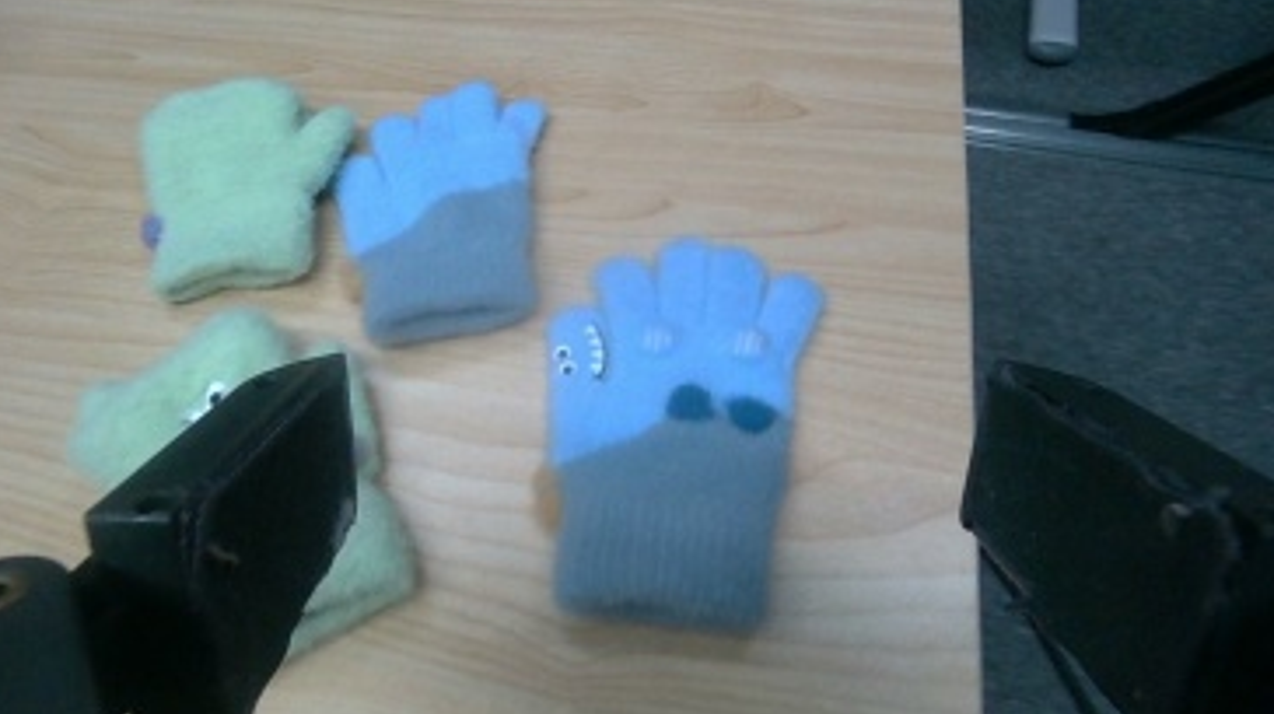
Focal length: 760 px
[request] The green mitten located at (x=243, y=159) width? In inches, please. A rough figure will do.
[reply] 3 inches
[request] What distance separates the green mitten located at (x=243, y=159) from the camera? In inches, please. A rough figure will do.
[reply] 12 inches
